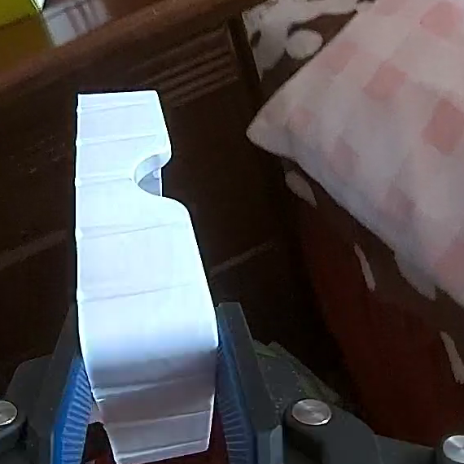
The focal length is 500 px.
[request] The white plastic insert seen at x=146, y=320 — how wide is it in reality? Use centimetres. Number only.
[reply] 2.9
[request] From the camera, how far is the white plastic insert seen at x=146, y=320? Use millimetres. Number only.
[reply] 105
